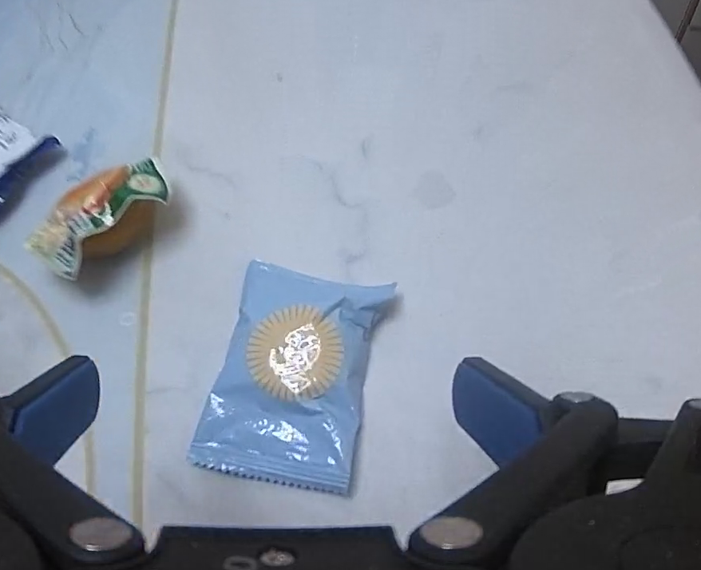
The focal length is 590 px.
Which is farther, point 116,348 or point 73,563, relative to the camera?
point 116,348

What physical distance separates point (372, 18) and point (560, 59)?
11.1 cm

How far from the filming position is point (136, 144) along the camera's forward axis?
280 millimetres

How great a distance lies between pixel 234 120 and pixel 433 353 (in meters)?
0.15

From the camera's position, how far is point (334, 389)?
0.21 meters

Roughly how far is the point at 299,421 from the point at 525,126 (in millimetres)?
180

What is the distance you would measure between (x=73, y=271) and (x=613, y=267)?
0.756ft

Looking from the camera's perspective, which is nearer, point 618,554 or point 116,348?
point 618,554

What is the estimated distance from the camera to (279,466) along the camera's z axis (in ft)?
0.68

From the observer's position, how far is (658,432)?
0.285 ft

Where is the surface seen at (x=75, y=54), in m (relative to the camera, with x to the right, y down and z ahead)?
(-0.165, -0.138, 0.313)

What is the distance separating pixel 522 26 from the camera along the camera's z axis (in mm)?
315

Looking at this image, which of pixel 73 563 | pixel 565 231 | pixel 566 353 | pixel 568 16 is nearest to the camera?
pixel 73 563

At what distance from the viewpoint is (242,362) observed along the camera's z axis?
0.22 metres

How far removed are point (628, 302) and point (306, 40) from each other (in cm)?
21.7

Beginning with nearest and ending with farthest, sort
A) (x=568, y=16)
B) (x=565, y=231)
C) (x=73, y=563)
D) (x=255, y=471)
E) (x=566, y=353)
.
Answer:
(x=73, y=563)
(x=255, y=471)
(x=566, y=353)
(x=565, y=231)
(x=568, y=16)

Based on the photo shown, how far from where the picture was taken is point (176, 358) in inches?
9.16

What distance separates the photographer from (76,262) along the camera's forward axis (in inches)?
8.72

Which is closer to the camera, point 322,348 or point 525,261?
point 322,348

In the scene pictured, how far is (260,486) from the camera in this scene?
212 mm

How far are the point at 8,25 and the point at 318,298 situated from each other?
303 mm

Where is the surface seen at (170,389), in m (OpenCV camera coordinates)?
(-0.071, 0.043, 0.227)

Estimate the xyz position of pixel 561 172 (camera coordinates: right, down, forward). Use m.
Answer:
(0.103, -0.052, 0.270)
